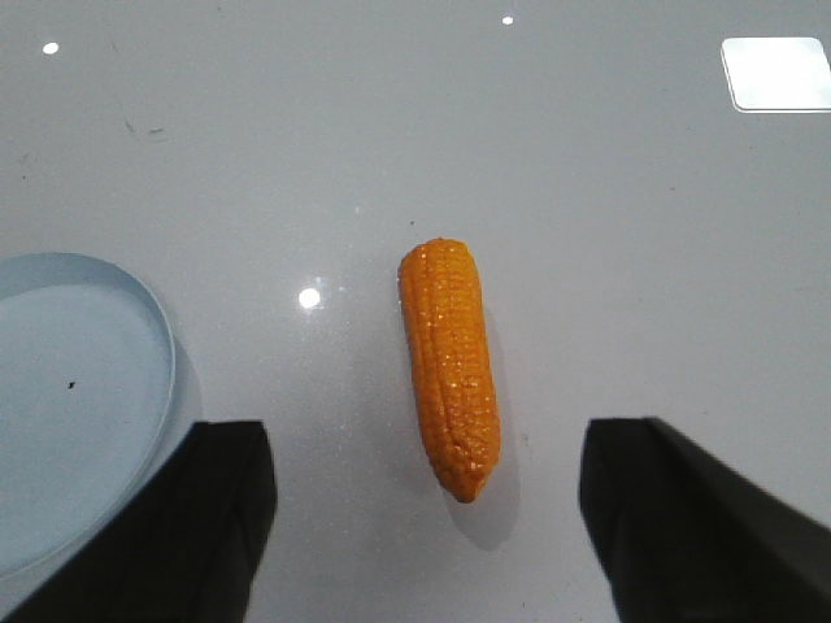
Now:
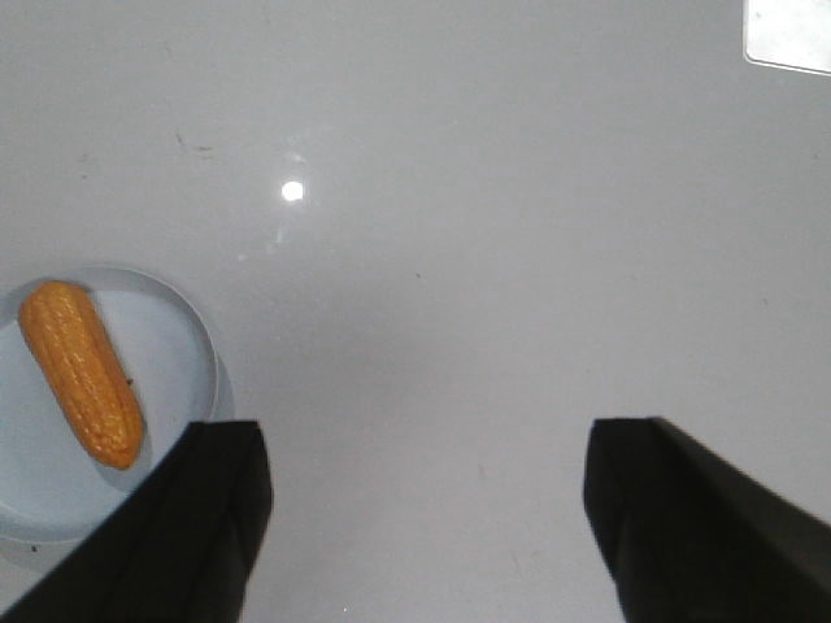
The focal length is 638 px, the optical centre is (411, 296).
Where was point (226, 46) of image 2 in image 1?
[178, 35]
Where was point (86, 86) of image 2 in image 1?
[28, 93]
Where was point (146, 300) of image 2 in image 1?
[91, 293]
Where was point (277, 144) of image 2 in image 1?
[237, 116]
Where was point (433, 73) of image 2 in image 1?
[403, 26]
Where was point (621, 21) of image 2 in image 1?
out of view
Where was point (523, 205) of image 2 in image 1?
[526, 135]
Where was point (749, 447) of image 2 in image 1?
out of view
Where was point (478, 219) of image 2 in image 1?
[475, 156]
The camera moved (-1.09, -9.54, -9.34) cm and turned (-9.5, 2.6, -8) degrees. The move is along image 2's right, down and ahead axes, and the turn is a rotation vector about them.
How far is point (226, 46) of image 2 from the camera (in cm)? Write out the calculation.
Same point in image 1: (178, 35)
Lens distortion: small
Without the rotation = (178, 35) rotated by (9.5, -2.6, 8) degrees = (172, -142)
Shift in y = -142 − 46 = -188 px
Pixels from centre = -142 − 296 = -438 px
Depth = (focal length × move down − pixels from centre × move ahead) ÷ shift = (638 × (-9.54) − (-438) × (-9.34)) ÷ (-188) = (-6086.52 − 4090.92) ÷ (-188) = -10177.44 ÷ (-188) = 54.1 cm
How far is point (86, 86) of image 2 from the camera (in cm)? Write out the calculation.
Same point in image 1: (28, 93)
Lens distortion: small
Without the rotation = (28, 93) rotated by (9.5, -2.6, 8) degrees = (-2, -100)
Shift in y = -100 − 86 = -186 px
Pixels from centre = -100 − 296 = -396 px
Depth = (focal length × move down − pixels from centre × move ahead) ÷ shift = (638 × (-9.54) − (-396) × (-9.34)) ÷ (-186) = (-6086.52 − 3698.64) ÷ (-186) = -9785.16 ÷ (-186) = 52.6 cm
